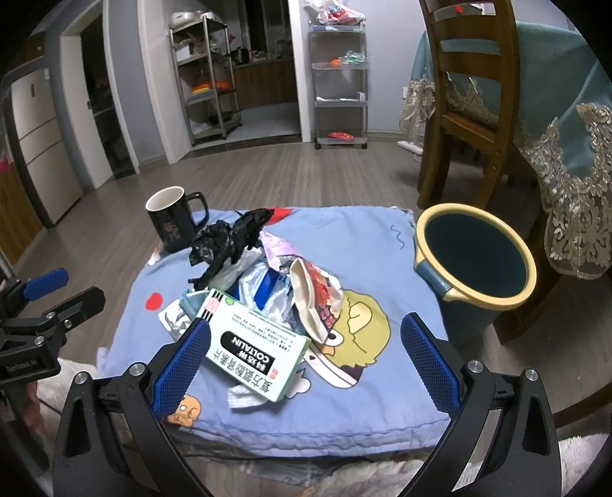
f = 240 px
range offset pixel [467, 197] behind the blue bin seen at [474, 260]: 47.4 cm
depth of the torn snack packet seen at [314, 294]: 27.0 cm
depth to pixel [238, 112]: 220.2 cm
closer: pixel [366, 100] or pixel [498, 263]: pixel [498, 263]
the torn snack packet seen at [314, 294] distance from pixel [366, 100]: 136.3 cm
real distance pixel [467, 197] to the blue bin seen at [474, 260]: 67.6 cm
